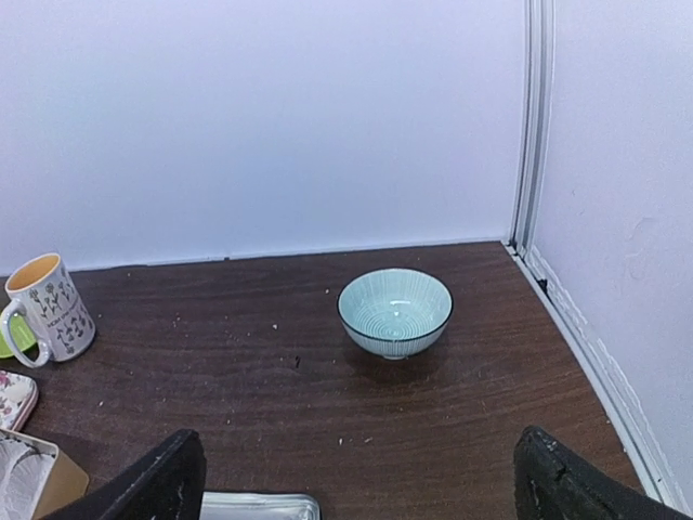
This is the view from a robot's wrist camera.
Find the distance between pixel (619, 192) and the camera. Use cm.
32.8 centimetres
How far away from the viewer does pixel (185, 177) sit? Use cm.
51.9 centimetres
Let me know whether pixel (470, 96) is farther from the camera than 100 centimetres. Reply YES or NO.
NO
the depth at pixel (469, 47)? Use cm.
43.4 centimetres
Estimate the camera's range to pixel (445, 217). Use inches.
22.1 inches
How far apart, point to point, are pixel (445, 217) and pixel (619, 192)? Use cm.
27.7 centimetres
